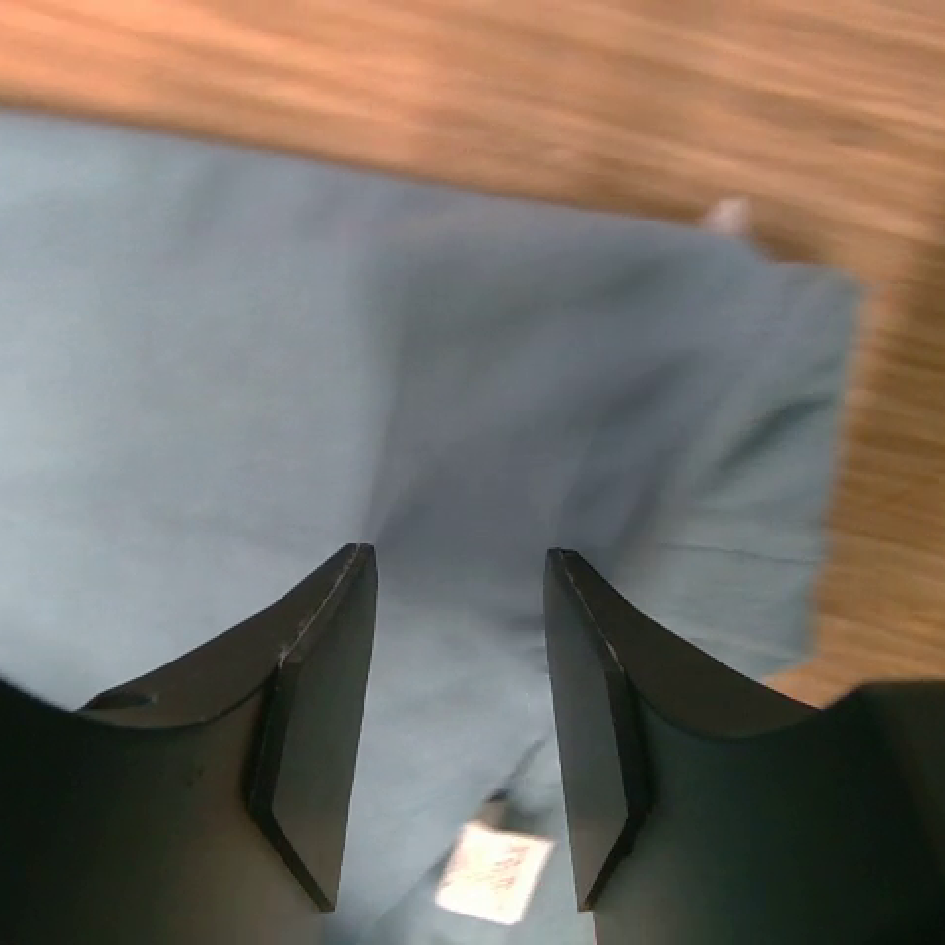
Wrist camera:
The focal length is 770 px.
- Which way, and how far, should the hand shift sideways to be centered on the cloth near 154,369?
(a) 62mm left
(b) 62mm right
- a
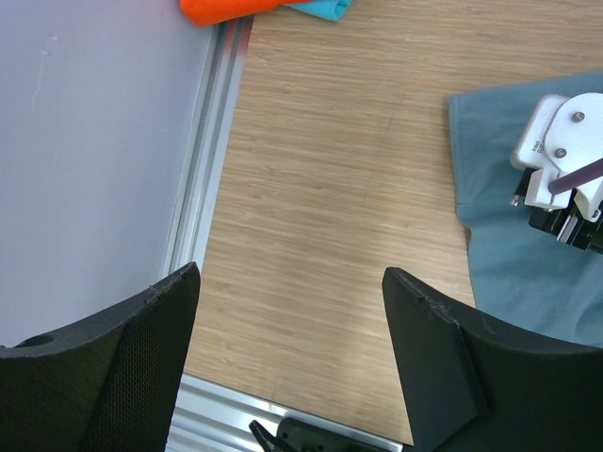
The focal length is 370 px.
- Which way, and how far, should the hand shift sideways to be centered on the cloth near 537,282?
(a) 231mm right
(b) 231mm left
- a
